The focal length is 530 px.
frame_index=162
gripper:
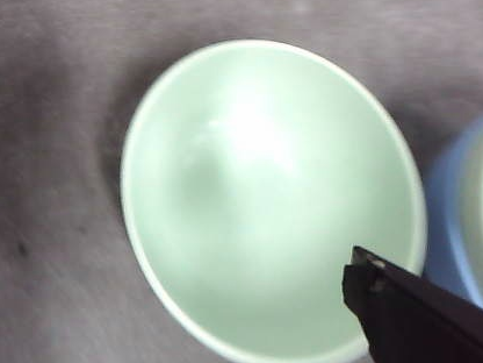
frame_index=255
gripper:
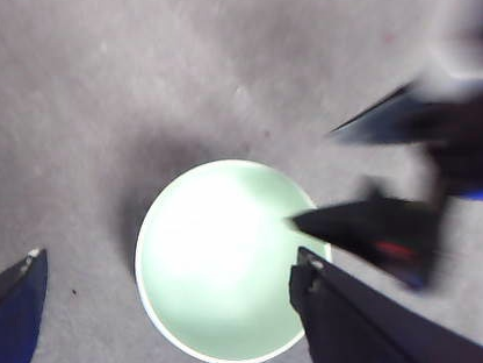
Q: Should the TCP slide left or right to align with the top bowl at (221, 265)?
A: right
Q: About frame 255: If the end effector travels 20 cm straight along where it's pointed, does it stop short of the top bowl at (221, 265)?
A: yes
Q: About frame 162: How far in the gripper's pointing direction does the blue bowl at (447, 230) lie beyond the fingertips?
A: 10.5 cm
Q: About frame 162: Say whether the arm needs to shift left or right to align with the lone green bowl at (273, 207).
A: right
